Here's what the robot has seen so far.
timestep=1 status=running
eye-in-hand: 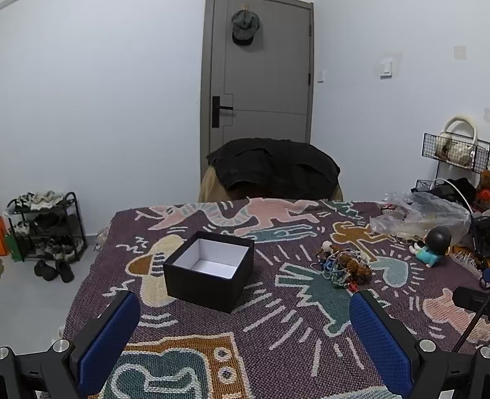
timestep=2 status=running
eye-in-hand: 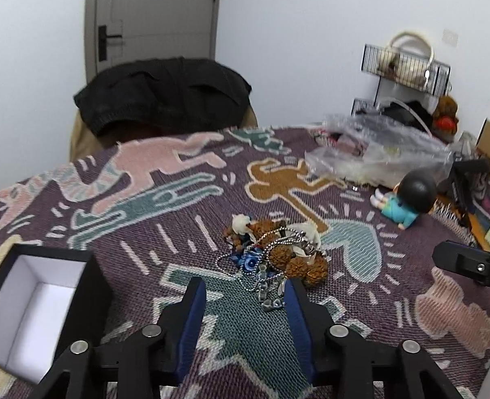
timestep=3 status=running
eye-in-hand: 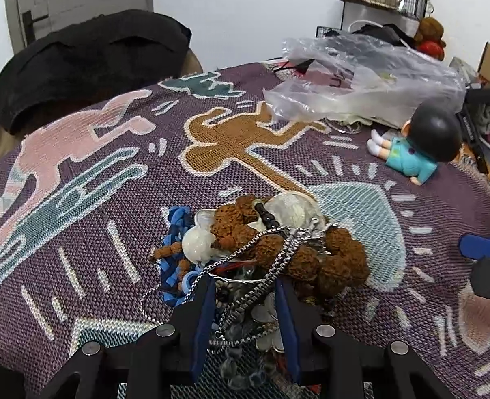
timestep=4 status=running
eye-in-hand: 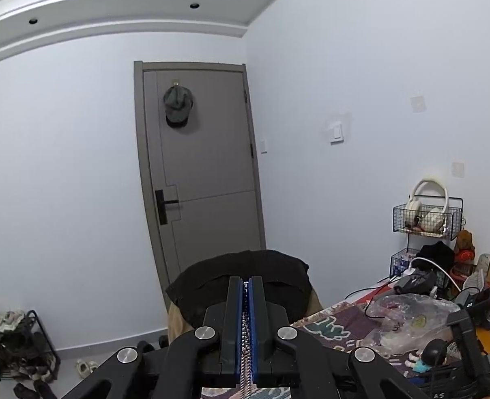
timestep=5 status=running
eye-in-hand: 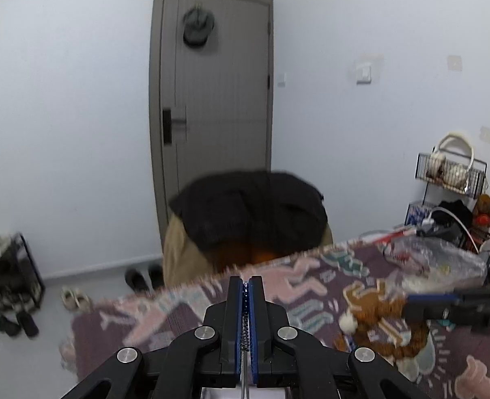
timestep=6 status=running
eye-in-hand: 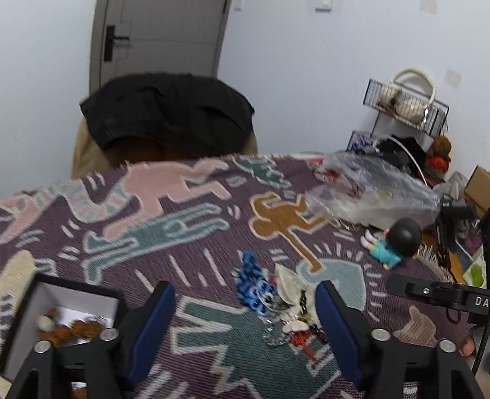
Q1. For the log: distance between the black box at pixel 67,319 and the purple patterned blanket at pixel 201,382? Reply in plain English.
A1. 0.5 ft

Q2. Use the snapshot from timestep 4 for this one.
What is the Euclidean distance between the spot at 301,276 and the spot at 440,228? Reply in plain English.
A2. I'd say 1.8 ft.

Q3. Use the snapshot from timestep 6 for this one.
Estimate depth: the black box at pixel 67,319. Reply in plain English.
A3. 0.6 ft.

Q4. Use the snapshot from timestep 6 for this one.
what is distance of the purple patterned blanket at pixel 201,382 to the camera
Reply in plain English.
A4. It's 0.6 ft away.

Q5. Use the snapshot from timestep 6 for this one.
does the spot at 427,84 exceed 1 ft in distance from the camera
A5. Yes

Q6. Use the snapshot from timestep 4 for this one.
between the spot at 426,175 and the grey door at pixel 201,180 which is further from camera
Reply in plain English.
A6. The farther one is the grey door at pixel 201,180.

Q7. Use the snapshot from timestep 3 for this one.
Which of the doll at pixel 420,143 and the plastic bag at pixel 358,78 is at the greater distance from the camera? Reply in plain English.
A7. The plastic bag, it's more distant.

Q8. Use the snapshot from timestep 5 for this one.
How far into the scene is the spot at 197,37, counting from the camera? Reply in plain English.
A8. Roughly 4.3 ft.

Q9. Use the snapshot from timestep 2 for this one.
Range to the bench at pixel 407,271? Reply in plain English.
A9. Around 0.8 ft.

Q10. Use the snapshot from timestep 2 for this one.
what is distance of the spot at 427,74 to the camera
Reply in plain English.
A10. Its depth is about 1.7 ft.

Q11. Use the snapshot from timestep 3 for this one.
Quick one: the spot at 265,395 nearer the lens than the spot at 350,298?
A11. Yes

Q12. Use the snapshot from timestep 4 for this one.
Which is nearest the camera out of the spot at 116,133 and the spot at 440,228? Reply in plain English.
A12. It looks like the spot at 440,228 is nearer.

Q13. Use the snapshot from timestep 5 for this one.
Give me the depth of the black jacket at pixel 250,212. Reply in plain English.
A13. The black jacket at pixel 250,212 sits about 2.4 ft away.

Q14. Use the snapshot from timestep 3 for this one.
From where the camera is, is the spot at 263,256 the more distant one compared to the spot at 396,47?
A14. No

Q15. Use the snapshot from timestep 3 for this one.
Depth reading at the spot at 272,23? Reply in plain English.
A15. 2.5 ft or so.

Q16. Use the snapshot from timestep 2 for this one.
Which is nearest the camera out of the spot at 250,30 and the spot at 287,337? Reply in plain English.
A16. The spot at 287,337 sits closer.

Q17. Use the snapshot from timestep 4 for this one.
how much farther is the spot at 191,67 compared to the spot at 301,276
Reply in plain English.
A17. The gap is 2.7 ft.

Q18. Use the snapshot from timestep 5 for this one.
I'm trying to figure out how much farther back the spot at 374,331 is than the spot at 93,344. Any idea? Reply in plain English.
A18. Around 0.2 ft deeper.

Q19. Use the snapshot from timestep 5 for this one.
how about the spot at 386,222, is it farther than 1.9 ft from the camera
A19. Yes

